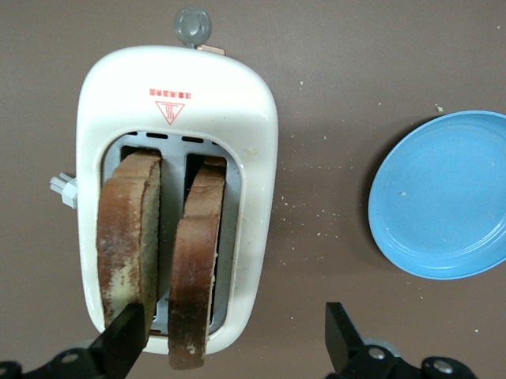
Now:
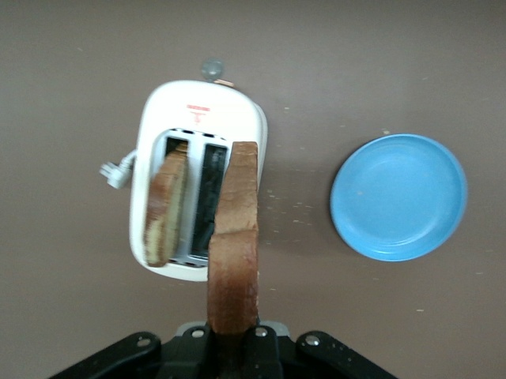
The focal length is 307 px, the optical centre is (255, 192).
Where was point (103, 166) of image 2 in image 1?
[53, 181]
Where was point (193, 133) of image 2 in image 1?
[165, 136]
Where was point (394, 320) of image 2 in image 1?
[444, 344]
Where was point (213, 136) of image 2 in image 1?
[200, 140]
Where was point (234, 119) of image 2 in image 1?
[233, 109]
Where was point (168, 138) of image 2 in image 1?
[123, 148]
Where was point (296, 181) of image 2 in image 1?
[318, 182]
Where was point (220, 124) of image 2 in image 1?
[211, 119]
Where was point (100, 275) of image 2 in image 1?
[71, 315]
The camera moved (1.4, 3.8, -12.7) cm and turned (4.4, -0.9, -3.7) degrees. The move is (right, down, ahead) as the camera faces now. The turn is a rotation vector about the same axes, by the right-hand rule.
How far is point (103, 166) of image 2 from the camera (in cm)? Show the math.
In image 1: (53, 181)
Lens distortion: small
Corrected for the turn = (53, 181) rotated by (-4.4, 0.9, 3.7) degrees = (60, 192)
Shift in x = 60 - 103 = -43 px
Pixels from centre = 60 - 255 = -195 px
Depth = (focal length · move right - pixels from centre · move ahead) / shift = (307 · 1.4 - (-195) · (-12.7)) / (-43) = (429.8 - 2476.5) / (-43) = -2046.7 / (-43) = 47.6 cm
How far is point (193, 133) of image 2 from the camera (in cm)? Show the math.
In image 1: (165, 136)
Lens distortion: small
Corrected for the turn = (165, 136) rotated by (-4.4, 0.9, 3.7) degrees = (174, 155)
Shift in y = 155 - 133 = 22 px
Pixels from centre = 155 - 192 = -37 px
Depth = (focal length · move down - pixels from centre · move ahead) / shift = (307 · 3.8 - (-37) · (-12.7)) / 22 = (1166.6 - 469.9) / 22 = 696.7 / 22 = 31.7 cm
